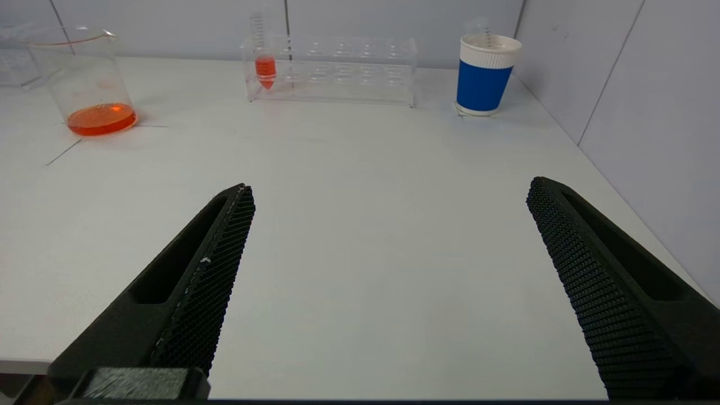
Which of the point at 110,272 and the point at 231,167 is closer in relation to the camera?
the point at 110,272

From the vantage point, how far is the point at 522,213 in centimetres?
34.1

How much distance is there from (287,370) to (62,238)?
23.0cm

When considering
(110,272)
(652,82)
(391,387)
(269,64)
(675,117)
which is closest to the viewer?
(391,387)

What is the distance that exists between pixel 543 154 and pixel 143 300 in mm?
442

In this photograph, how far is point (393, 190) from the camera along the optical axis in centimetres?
36.3

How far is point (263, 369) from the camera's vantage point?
218 millimetres

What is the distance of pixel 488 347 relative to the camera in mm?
233

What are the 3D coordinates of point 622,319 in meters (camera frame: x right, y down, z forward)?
(0.056, 0.024, 0.078)

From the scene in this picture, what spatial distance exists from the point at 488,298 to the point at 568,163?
239 mm

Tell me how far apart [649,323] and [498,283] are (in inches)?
8.35

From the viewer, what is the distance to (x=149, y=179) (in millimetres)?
366

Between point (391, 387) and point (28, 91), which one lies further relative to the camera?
point (28, 91)

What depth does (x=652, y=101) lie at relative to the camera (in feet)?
1.084

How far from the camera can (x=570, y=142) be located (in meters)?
0.456

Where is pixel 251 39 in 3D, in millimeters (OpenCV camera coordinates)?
(-151, -227, 495)

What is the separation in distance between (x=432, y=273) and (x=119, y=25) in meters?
0.706

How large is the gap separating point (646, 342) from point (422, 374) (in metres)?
0.165

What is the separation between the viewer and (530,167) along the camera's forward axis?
40.5 cm

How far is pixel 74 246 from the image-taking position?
0.291 m

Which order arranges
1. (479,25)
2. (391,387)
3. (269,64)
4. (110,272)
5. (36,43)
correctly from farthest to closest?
(479,25) > (269,64) > (36,43) > (110,272) > (391,387)

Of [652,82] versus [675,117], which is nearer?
[675,117]

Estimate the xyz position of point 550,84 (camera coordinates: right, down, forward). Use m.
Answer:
(0.268, -0.175, 0.519)
